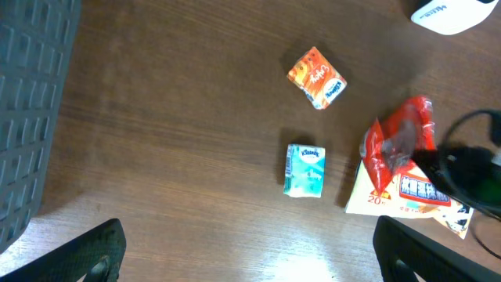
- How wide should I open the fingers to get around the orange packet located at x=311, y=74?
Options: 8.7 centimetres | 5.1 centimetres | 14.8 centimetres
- 5.1 centimetres
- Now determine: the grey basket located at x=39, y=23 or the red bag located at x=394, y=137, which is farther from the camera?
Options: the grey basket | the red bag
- the red bag
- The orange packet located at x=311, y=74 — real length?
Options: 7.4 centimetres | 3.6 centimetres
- 7.4 centimetres
